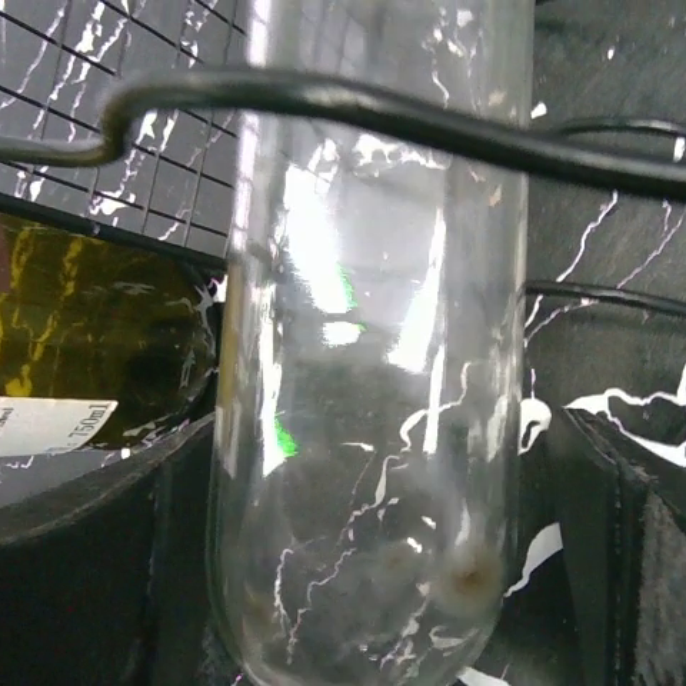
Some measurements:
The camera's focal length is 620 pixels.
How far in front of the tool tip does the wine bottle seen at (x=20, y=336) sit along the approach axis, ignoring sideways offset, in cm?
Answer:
About 2.1 centimetres, forward only.
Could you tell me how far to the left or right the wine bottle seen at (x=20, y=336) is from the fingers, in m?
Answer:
0.096 metres left, roughly.
